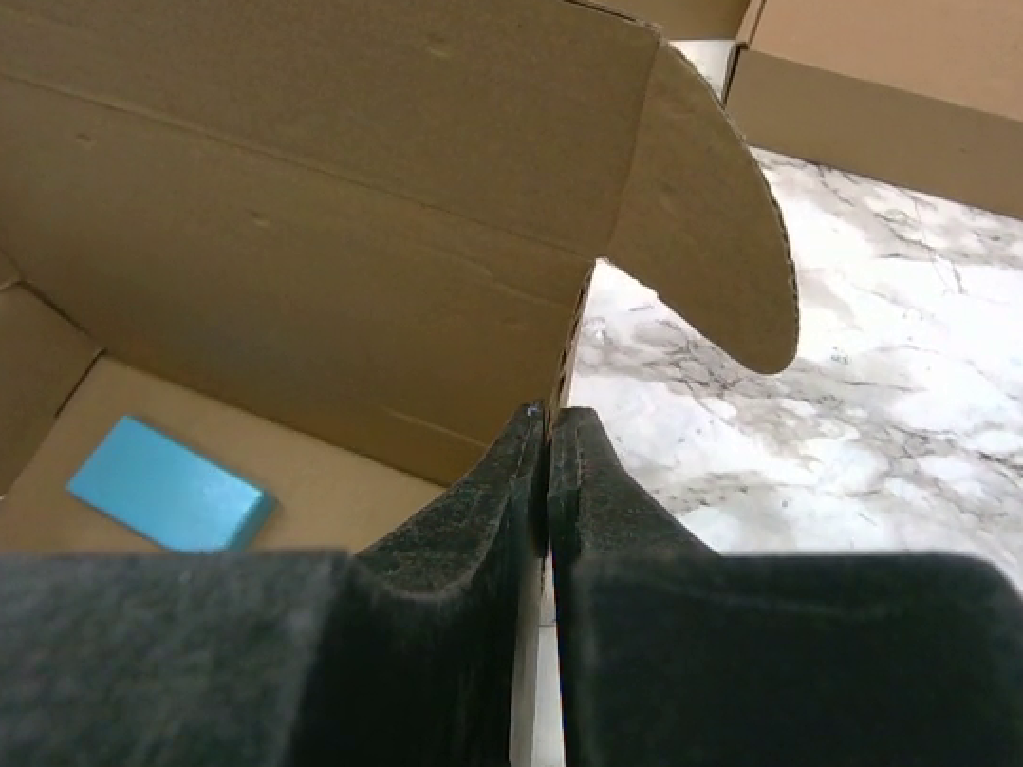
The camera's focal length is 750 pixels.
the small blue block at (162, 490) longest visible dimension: 6 centimeters
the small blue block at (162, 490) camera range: 24 centimeters
